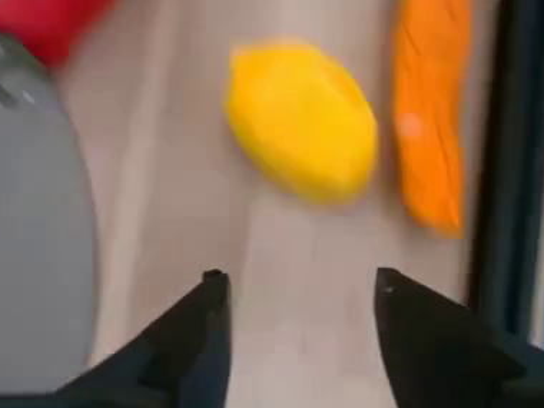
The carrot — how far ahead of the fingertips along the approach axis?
The forward offset of the carrot from the gripper's fingertips along the approach axis is 3.6 inches.
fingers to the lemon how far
Right now, the lemon is 3.1 inches from the gripper tips.
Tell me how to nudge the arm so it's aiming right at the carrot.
Before approaching the carrot, the arm must first move 2.4 inches to the right and 1.5 inches up.
